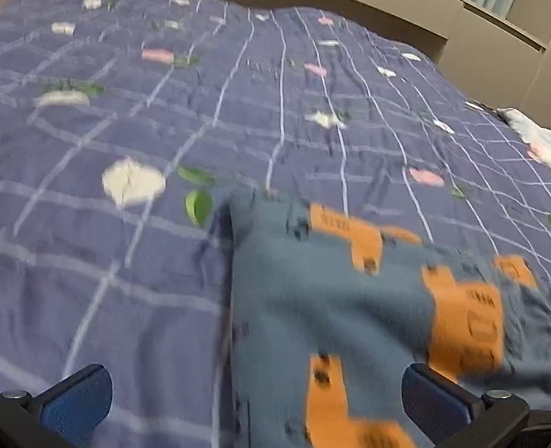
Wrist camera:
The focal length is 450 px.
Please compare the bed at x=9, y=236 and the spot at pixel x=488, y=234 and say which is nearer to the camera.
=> The bed at x=9, y=236.
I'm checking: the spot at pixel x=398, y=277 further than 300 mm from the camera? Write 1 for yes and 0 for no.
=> 0
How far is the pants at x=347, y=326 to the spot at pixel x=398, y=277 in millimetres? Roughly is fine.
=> 46 mm.
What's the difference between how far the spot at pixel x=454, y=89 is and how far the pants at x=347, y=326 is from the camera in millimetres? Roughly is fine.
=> 758 mm.
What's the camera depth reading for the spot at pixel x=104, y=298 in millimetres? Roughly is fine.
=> 201 mm.
